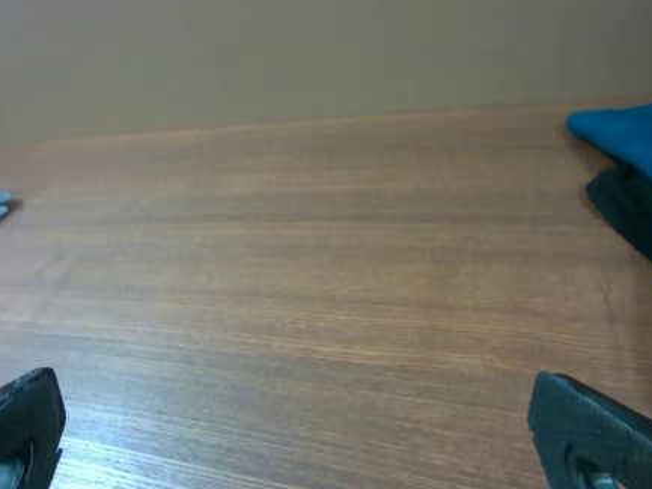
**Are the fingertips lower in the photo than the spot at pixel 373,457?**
no

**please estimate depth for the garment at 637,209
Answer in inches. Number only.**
14.1

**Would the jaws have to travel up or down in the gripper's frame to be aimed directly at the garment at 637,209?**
down

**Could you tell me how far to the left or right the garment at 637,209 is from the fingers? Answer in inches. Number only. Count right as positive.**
9.6

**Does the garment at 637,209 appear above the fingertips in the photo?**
yes

